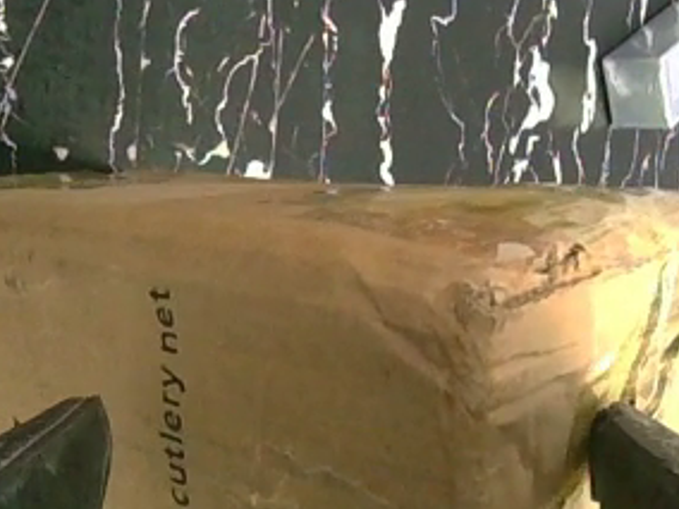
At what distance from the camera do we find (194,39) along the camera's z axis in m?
0.338

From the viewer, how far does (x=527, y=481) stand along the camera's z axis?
0.401 ft

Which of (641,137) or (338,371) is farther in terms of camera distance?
(641,137)

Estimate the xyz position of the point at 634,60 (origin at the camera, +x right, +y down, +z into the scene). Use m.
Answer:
(0.171, -0.112, 0.541)

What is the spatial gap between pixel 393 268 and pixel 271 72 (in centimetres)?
25.8

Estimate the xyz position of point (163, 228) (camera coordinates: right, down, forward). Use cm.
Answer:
(-2.9, -0.4, 15.3)

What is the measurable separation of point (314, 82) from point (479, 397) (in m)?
0.285

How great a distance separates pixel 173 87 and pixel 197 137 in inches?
0.80

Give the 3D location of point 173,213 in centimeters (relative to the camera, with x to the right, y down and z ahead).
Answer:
(-2.8, -0.7, 15.7)

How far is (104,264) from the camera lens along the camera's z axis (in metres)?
0.160

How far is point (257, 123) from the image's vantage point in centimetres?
36.2

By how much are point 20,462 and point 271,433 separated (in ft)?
0.124

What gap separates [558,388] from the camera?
0.124 metres

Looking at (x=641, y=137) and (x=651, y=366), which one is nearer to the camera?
(x=651, y=366)

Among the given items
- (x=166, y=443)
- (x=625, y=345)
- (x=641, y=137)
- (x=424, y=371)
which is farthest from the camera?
(x=641, y=137)

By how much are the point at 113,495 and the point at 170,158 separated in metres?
0.180

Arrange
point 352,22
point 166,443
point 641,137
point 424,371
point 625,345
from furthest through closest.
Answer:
point 641,137
point 352,22
point 166,443
point 625,345
point 424,371

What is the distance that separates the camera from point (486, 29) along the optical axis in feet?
1.525

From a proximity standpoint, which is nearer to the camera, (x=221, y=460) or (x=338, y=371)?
(x=338, y=371)

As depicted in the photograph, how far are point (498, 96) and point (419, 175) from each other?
0.073m

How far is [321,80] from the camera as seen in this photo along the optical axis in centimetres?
38.6

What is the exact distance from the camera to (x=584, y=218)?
0.139 meters

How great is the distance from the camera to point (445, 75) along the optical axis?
444mm
